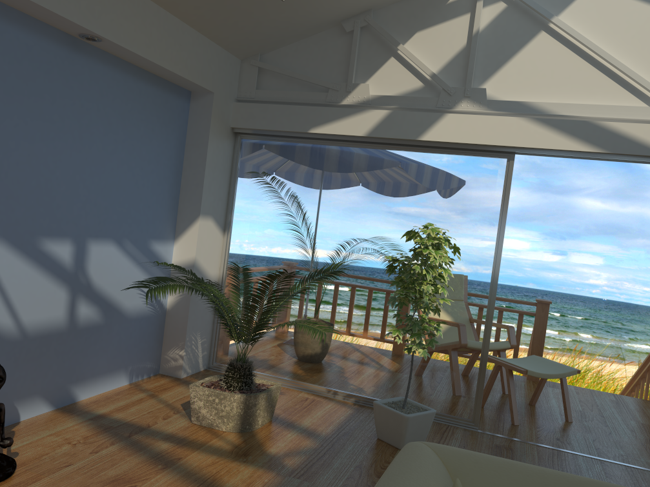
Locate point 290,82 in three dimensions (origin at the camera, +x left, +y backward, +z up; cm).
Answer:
(27, -455, 128)

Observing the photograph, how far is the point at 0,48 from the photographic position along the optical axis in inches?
111

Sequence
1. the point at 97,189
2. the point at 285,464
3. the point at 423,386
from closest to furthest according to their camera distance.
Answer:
the point at 285,464 → the point at 97,189 → the point at 423,386

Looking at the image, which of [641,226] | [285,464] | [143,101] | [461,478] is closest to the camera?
[461,478]

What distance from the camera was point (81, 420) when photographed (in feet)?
11.0

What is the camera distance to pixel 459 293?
4.14 m

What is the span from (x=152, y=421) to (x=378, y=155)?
243 cm

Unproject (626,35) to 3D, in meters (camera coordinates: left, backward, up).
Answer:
(-1.98, -3.78, 1.37)

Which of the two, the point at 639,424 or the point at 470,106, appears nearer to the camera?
the point at 470,106

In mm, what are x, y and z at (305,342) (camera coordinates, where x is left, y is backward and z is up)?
(153, -4521, -780)

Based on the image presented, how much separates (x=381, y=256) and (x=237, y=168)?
141 centimetres

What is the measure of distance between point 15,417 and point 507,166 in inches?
137

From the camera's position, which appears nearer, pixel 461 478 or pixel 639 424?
pixel 461 478

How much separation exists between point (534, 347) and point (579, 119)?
272cm

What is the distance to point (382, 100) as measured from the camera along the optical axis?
425 centimetres

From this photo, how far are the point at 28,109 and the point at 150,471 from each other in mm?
1972

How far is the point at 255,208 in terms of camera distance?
4.68 meters

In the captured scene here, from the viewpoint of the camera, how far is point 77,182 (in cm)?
340

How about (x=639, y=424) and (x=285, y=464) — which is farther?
(x=639, y=424)

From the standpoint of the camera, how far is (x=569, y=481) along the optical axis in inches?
67.2

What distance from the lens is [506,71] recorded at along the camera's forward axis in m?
4.02

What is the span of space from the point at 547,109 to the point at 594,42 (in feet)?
1.73

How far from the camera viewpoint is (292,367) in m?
4.56
